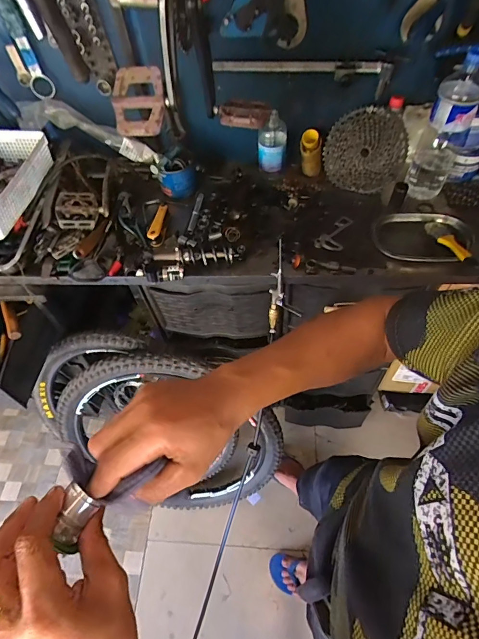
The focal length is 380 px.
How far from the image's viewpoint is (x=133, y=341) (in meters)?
1.025

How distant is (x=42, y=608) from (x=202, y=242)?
2.540 ft

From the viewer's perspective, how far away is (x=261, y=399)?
36.1 cm

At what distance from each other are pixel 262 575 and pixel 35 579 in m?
1.234

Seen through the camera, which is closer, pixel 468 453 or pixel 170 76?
pixel 468 453

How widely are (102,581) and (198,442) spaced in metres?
0.113

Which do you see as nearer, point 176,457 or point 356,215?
point 176,457

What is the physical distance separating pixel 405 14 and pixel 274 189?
17.11 inches

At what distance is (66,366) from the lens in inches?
47.68

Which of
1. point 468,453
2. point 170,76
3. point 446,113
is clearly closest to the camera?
point 468,453

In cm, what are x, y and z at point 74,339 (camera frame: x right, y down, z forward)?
(-46.5, 5.6, 105.6)

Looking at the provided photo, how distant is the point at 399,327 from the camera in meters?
0.398

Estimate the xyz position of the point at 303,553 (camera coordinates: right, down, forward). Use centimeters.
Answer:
(21.5, 78.4, 125.8)

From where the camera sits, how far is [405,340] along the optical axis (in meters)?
0.390

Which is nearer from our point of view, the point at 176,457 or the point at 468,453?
the point at 468,453

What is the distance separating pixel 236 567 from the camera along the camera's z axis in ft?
4.102

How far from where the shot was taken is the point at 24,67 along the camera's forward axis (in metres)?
0.883

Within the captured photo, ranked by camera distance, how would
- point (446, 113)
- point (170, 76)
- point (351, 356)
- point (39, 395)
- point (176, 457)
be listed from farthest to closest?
1. point (39, 395)
2. point (446, 113)
3. point (170, 76)
4. point (351, 356)
5. point (176, 457)

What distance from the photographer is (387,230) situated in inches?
34.03

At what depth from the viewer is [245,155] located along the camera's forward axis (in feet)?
3.357

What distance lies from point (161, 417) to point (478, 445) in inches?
8.84

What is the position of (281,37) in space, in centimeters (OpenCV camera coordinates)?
(9.5, -64.0, 85.2)

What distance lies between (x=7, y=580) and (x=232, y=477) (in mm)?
1141
